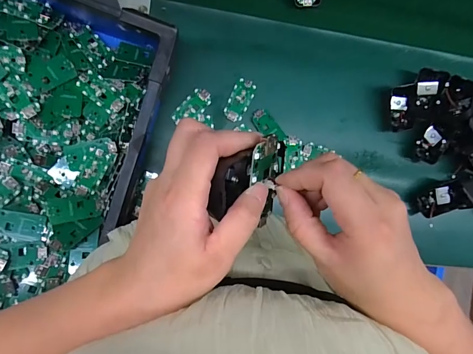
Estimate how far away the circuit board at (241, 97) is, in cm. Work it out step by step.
Endpoints: (249, 80), (230, 121)
Actual size: about 6.6 cm
Size in pixels = sqrt((249 - 230)^2 + (121 - 80)^2) = 45 px
Focal length: about 340 px
Distance from the camera = focal length * actual size / size in pixels = 340 * 6.6 / 45 = 49.9 cm
